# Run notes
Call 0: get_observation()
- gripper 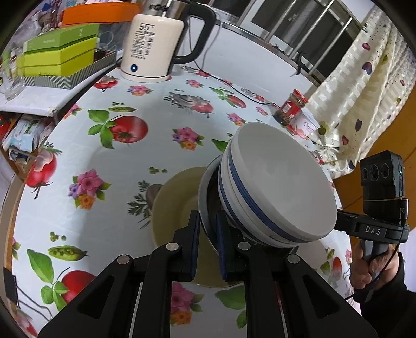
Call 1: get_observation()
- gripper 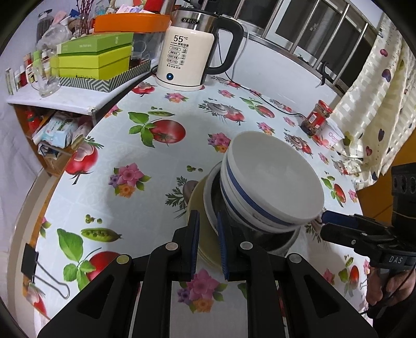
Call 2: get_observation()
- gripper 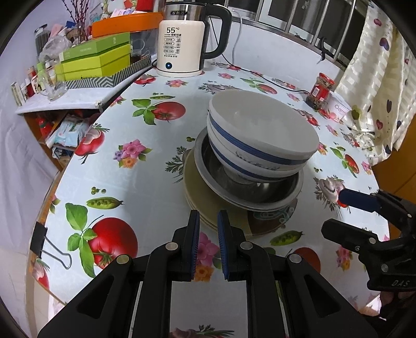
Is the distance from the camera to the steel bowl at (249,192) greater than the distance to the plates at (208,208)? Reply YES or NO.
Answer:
YES
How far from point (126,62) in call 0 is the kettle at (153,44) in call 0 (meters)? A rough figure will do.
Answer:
about 0.09 m
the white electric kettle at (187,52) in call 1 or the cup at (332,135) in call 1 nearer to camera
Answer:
the white electric kettle
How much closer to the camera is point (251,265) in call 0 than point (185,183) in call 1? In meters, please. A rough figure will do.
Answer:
0.17 m
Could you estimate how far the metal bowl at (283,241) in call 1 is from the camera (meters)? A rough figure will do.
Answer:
about 0.15 m
